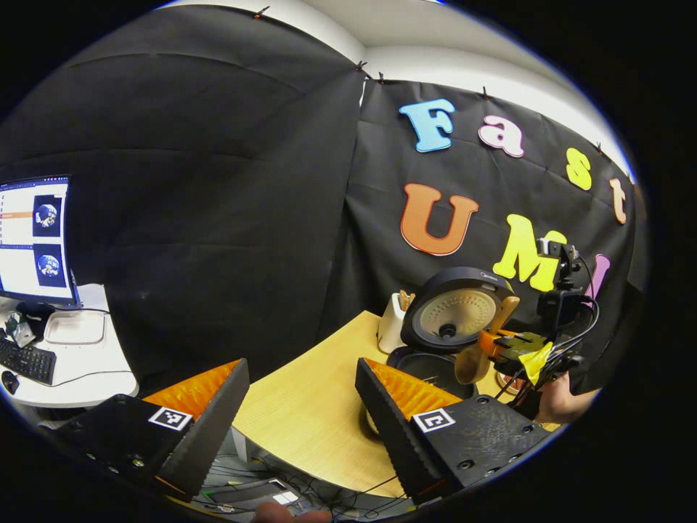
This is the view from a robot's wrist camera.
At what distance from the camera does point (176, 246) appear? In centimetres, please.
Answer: 53.2 centimetres
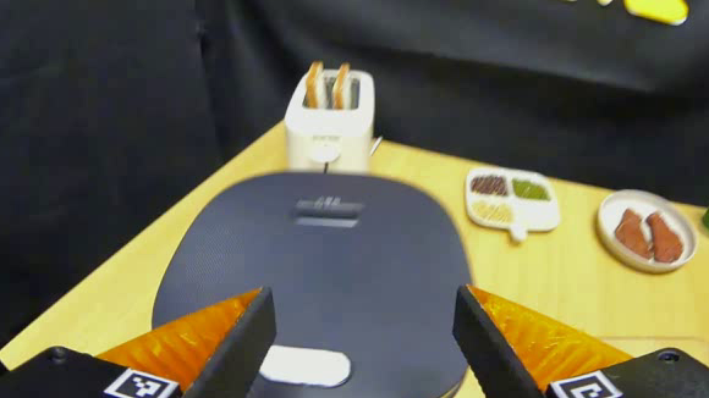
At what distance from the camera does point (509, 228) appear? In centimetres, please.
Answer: 52.0 centimetres
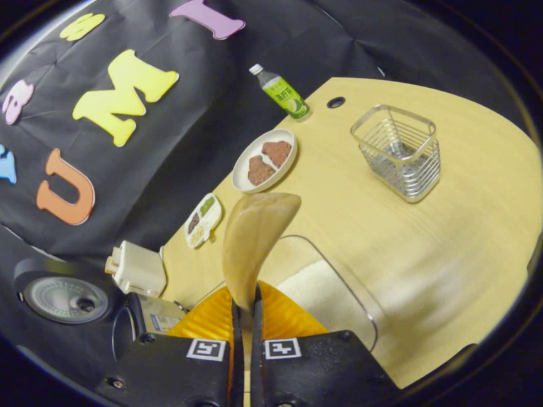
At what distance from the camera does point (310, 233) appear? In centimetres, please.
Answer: 34.0 centimetres
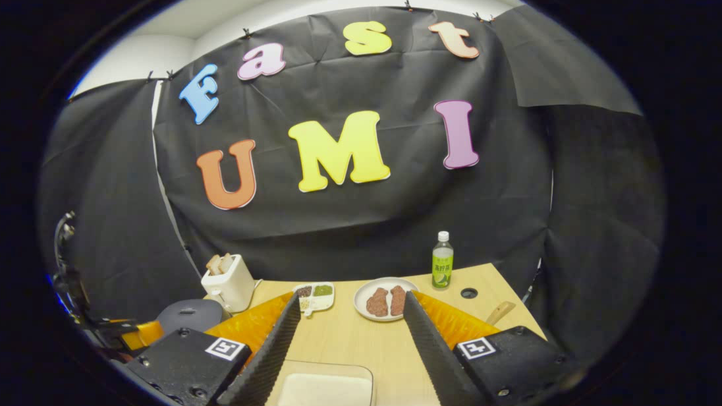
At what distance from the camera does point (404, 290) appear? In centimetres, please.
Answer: 61.3 centimetres
